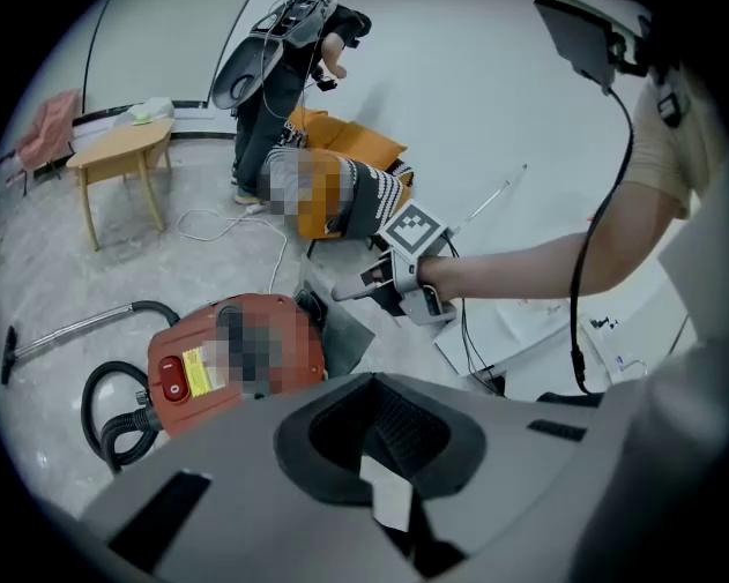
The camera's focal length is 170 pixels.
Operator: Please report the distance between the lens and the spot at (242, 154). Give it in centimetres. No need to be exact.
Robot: I'd say 86 cm.
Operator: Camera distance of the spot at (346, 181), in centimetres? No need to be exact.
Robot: Approximately 65 cm.
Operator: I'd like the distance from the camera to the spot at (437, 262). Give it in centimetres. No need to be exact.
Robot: It's 22 cm away.
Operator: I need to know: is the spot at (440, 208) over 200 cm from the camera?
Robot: no
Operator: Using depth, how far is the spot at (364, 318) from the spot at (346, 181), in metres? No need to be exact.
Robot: I'd say 0.65 m.
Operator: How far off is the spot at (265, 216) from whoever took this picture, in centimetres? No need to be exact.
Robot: 102 cm, roughly.
